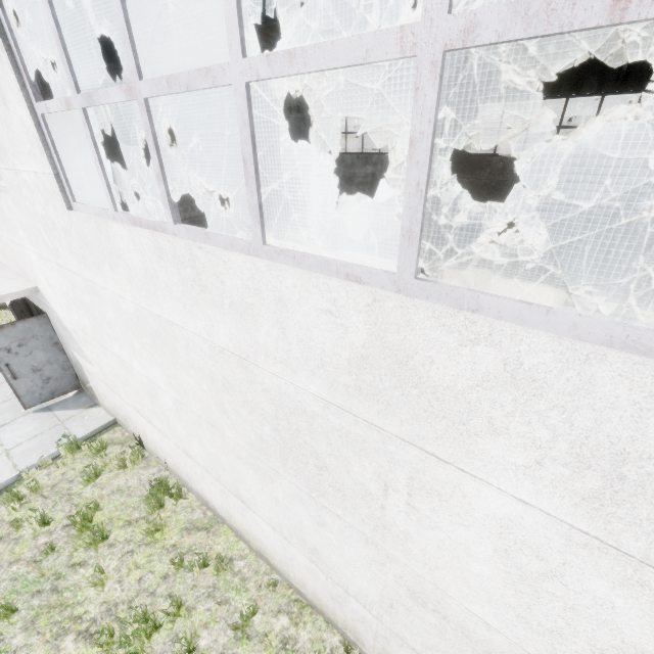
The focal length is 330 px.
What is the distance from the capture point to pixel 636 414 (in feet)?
4.14

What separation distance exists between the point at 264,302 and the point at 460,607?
271 cm

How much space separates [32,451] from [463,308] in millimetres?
9116

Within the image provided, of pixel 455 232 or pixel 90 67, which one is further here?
pixel 455 232

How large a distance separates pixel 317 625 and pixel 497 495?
4.11 meters

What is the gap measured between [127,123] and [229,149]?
4553 millimetres

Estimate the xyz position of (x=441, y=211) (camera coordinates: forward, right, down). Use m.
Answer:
(16.89, 5.94, -5.99)

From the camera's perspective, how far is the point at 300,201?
67.0 feet

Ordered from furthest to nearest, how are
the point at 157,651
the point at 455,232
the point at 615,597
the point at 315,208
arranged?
the point at 315,208, the point at 455,232, the point at 157,651, the point at 615,597

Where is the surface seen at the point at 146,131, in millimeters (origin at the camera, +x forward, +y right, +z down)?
(2508, -1383, -1501)

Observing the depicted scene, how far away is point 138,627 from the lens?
402 centimetres

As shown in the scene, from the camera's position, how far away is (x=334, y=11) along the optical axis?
9.30 meters

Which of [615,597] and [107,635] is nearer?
[615,597]

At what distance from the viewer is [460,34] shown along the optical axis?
1.17 m

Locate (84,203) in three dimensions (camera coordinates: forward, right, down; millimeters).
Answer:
(3861, -2866, -1454)

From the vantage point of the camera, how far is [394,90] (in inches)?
628

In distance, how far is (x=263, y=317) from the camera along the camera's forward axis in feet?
8.11

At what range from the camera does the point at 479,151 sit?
23.2 m

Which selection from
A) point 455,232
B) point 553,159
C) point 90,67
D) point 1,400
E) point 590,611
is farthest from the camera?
point 455,232

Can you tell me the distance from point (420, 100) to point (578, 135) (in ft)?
103

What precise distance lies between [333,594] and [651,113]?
676 inches

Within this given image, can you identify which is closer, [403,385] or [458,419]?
[458,419]

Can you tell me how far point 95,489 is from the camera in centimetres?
611
